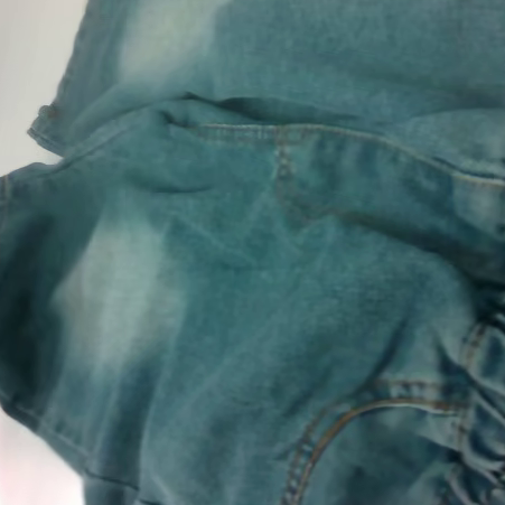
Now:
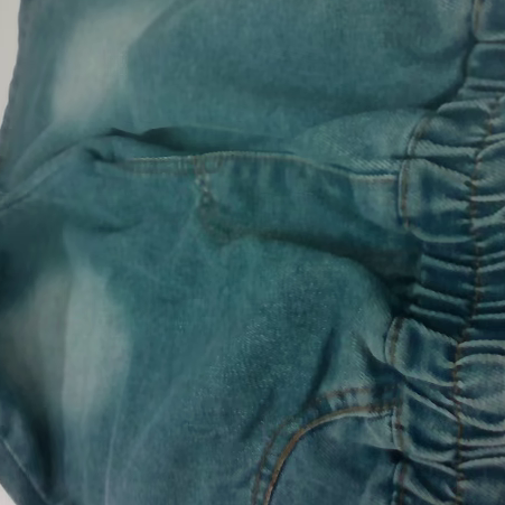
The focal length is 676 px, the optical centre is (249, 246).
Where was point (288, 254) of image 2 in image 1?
[374, 238]
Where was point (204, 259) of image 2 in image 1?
[278, 233]
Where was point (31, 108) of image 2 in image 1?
[96, 60]
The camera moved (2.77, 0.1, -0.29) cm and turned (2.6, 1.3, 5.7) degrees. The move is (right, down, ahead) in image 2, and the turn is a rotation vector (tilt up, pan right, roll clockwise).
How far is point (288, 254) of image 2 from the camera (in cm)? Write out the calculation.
Match in image 1: (374, 238)
Lens distortion: small
Without the rotation = (374, 238) rotated by (-2.6, -1.3, -5.7) degrees = (358, 257)
Shift in x = 358 - 288 = 70 px
Pixels from centre = 358 - 249 = 109 px
Depth = (focal length * move right - pixels from centre * move ahead) / shift = (676 * 2.77 - 109 * (-0.29)) / 70 = (1872.52 - (-31.61)) / 70 = 1904.13 / 70 = 27.2 cm
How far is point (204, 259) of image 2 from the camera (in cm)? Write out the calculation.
Match in image 1: (278, 233)
Lens distortion: small
Without the rotation = (278, 233) rotated by (-2.6, -1.3, -5.7) degrees = (263, 262)
Shift in x = 263 - 204 = 59 px
Pixels from centre = 263 - 249 = 14 px
Depth = (focal length * move right - pixels from centre * move ahead) / shift = (676 * 2.77 - 14 * (-0.29)) / 59 = (1872.52 - (-4.06)) / 59 = 1876.58 / 59 = 31.8 cm
